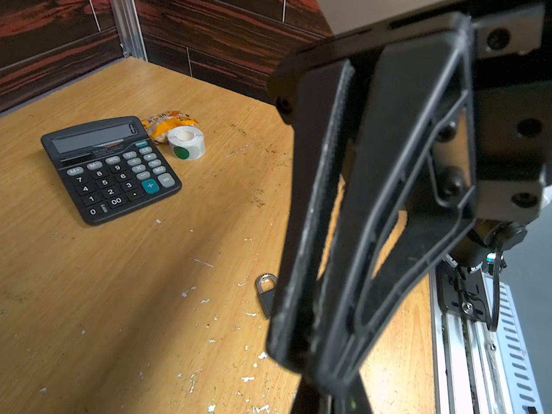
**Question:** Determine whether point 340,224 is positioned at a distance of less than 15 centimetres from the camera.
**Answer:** Yep

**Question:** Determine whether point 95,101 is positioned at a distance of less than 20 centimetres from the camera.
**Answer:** Nope

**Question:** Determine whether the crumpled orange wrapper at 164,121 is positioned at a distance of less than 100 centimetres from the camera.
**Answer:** Yep

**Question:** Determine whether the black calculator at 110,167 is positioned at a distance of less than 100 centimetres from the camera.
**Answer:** Yep

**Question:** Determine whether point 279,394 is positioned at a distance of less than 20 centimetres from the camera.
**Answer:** Yep

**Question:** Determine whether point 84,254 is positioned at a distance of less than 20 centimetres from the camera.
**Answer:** Nope

